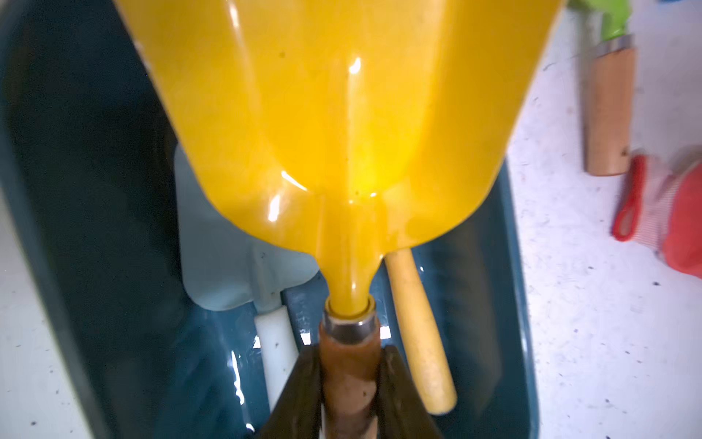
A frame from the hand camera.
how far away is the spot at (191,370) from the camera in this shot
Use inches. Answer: 4.8
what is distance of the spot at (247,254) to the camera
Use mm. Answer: 138
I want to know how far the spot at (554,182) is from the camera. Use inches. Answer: 7.5
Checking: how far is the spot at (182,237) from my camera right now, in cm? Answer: 12.2
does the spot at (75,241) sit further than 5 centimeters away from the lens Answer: Yes
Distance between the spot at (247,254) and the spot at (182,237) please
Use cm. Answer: 3.2
